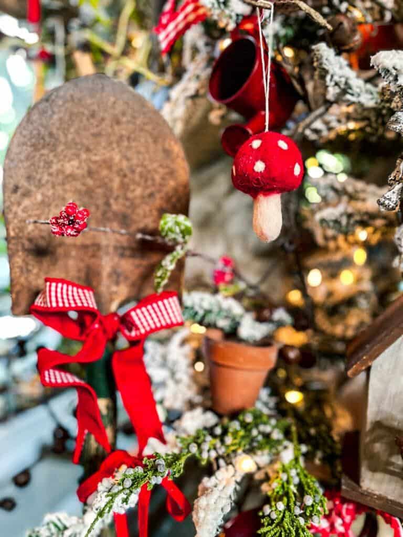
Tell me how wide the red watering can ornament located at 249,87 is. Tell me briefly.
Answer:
I'd estimate 7.5 cm.
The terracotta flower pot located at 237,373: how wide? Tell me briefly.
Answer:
The terracotta flower pot located at 237,373: about 7.2 cm.
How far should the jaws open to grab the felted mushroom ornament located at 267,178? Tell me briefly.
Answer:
5.0 cm
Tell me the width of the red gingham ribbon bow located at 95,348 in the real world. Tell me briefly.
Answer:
15.5 cm or so.
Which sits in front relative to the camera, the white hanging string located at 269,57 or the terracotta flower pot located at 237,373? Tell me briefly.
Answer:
Should be the white hanging string.
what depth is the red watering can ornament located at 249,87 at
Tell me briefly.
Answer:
The depth is 50.3 cm.
